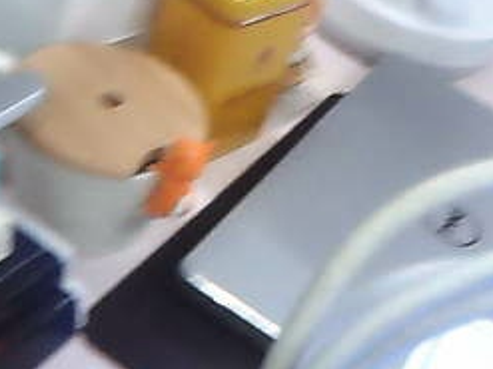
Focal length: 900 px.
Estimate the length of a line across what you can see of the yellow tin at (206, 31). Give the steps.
True size ≈ 9.8 cm
Endpoints: (150, 13), (295, 60)
Size in pixels = √((295 - 150)² + (60 - 13)²) = 152 px
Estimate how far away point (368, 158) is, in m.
0.612
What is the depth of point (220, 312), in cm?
48.1
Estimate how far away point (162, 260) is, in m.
0.507
